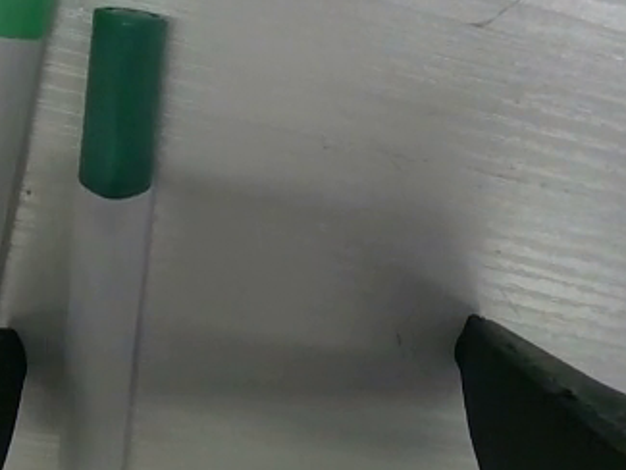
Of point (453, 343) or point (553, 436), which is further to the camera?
point (453, 343)

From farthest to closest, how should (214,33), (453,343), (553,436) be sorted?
(453,343), (214,33), (553,436)

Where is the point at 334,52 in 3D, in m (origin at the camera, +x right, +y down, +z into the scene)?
(0.003, -0.030, 0.128)

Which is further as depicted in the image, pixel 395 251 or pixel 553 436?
pixel 395 251

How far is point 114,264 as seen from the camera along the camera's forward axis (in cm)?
13.8

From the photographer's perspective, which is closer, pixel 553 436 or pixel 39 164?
pixel 553 436

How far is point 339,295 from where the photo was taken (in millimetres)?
143

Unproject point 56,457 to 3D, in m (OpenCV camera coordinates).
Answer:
(-0.052, 0.046, 0.152)

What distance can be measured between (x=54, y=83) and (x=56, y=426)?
0.225 feet

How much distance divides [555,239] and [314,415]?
57 millimetres

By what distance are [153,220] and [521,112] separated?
2.64 inches

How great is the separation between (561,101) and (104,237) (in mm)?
83

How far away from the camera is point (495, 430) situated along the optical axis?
0.130m

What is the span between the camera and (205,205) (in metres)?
0.135

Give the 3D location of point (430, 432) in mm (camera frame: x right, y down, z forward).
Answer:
(24, 40, 155)

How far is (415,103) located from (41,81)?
0.208ft

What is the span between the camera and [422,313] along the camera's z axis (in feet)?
0.478

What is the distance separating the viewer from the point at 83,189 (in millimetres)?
131

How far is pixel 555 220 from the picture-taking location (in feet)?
0.462

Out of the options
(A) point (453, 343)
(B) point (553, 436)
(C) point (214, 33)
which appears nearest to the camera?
(B) point (553, 436)

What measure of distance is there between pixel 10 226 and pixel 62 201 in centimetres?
1.0

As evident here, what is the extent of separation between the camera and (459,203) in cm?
13.8

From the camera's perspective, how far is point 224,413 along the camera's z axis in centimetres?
15.1
